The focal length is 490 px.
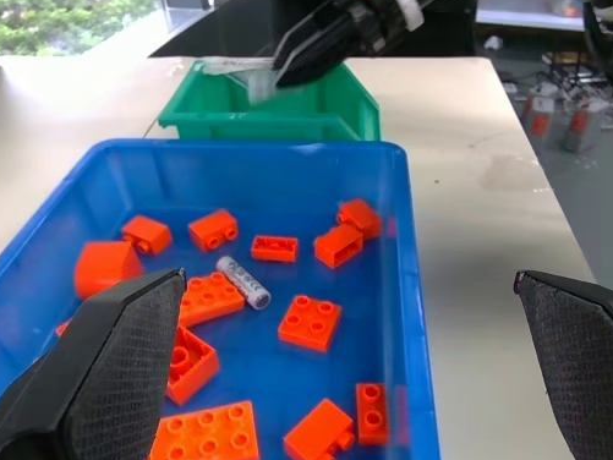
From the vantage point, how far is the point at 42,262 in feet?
0.939

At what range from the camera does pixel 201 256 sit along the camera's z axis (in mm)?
344

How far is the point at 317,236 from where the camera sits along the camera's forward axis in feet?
1.151

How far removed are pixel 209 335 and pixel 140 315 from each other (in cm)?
21.9

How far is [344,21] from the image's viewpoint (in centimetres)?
31.0

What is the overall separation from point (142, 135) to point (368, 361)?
37.3cm

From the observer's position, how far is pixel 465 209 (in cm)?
37.9

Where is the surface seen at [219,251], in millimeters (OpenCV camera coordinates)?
(-62, 16, 347)

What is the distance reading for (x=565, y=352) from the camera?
7.8cm

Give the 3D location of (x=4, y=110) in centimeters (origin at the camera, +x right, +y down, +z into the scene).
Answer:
(-37.6, -14.9, 60.0)

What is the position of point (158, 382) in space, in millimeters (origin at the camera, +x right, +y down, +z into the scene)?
(-26, 27, 84)

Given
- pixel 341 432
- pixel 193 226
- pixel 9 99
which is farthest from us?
pixel 9 99

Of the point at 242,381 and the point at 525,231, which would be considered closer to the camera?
the point at 242,381

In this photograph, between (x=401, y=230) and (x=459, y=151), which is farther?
(x=459, y=151)

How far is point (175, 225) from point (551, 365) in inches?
12.73

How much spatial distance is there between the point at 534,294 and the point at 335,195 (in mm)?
274

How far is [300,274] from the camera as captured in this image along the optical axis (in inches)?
12.70

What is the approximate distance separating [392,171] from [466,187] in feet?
0.382

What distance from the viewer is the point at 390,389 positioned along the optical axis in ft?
0.756

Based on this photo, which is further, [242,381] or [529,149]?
[529,149]

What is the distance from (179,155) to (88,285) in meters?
0.118

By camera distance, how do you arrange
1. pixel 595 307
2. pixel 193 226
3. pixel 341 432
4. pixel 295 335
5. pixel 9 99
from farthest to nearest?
1. pixel 9 99
2. pixel 193 226
3. pixel 295 335
4. pixel 341 432
5. pixel 595 307

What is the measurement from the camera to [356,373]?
25.8 centimetres
